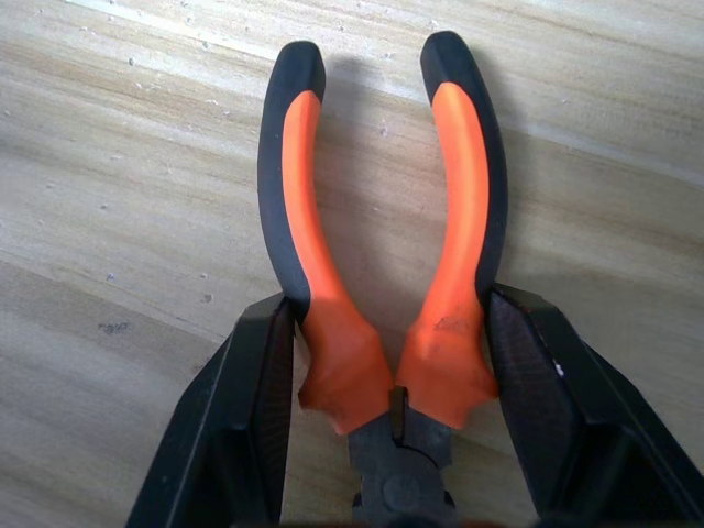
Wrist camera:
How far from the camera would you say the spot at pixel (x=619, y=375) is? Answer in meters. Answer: 0.068 m
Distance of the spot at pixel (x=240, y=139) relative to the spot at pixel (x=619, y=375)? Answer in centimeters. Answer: 10.3 cm
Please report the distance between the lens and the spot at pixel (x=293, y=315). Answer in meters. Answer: 0.093 m
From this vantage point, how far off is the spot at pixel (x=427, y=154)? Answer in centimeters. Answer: 11.6 cm
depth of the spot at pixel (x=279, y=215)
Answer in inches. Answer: 3.7 in
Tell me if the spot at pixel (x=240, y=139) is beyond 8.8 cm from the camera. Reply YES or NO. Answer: YES
